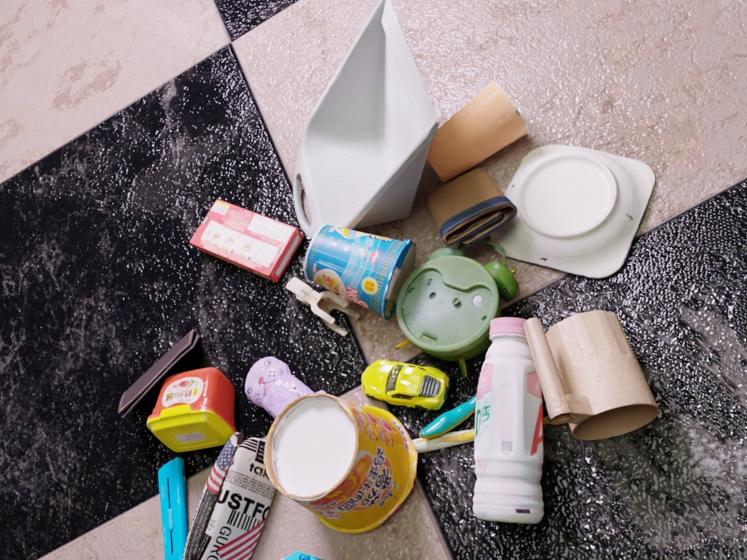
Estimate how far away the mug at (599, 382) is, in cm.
74.3
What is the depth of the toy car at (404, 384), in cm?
85.4
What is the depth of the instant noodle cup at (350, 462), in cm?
79.7
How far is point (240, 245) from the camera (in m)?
1.026
